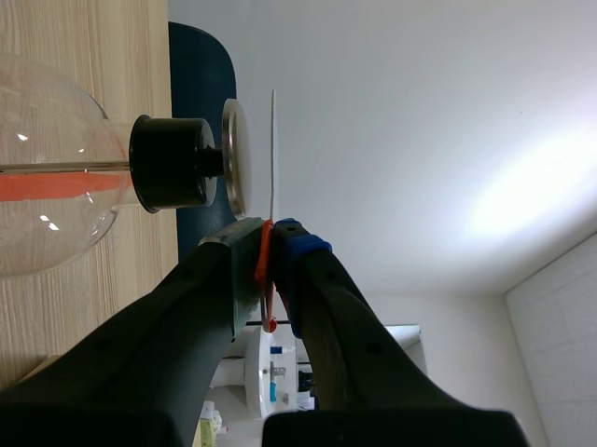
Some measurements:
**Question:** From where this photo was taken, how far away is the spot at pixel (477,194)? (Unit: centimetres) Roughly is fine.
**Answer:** I'd say 161 centimetres.

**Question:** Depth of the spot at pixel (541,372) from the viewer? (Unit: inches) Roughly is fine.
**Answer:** About 92 inches.

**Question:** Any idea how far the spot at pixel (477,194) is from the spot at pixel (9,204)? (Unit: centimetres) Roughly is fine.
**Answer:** Just about 172 centimetres.

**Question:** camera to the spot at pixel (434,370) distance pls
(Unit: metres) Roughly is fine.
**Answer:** Its depth is about 2.50 metres.

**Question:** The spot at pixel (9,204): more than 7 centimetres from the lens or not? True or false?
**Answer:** true

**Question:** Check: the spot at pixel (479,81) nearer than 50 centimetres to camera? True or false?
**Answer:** false

